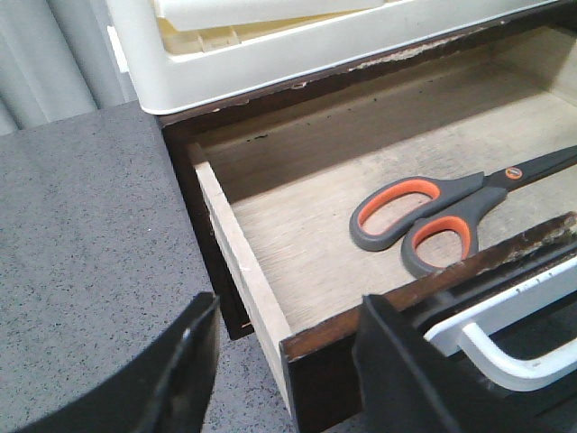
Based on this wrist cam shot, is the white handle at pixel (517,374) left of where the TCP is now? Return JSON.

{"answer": false}

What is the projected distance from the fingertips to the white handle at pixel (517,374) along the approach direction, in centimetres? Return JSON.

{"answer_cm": 3.9}

